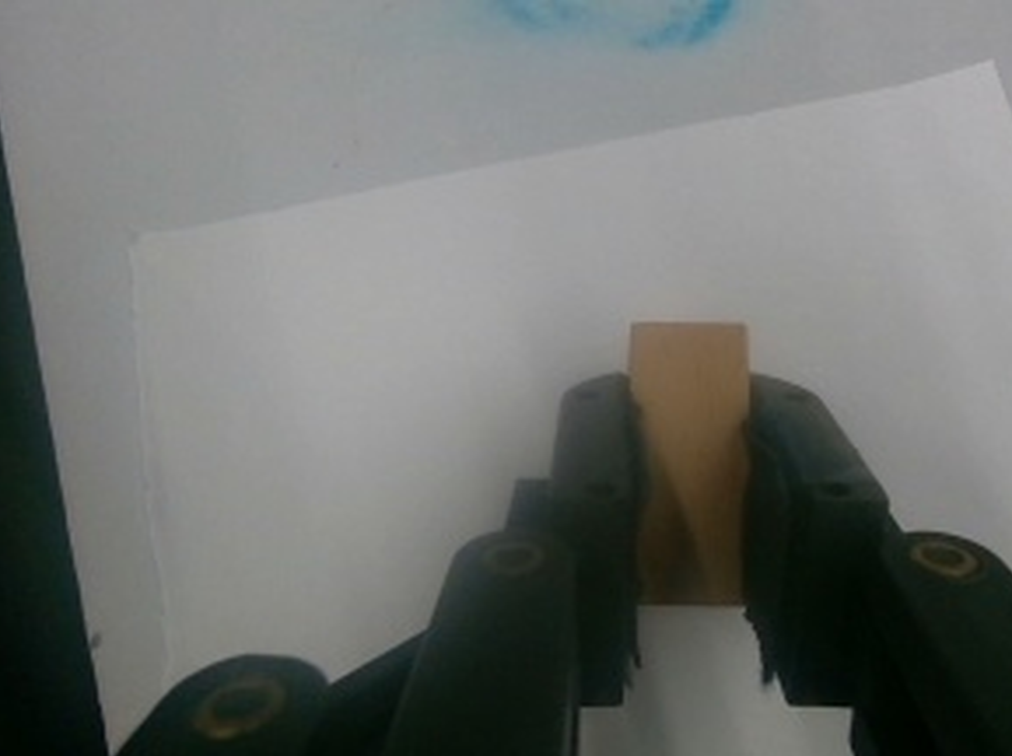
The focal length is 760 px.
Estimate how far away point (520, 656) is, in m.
0.061
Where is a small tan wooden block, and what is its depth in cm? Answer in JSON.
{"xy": [688, 369], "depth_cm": 9.5}
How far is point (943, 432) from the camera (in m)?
0.121
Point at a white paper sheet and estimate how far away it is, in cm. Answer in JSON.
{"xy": [372, 351], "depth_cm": 11.7}
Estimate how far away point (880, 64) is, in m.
0.136
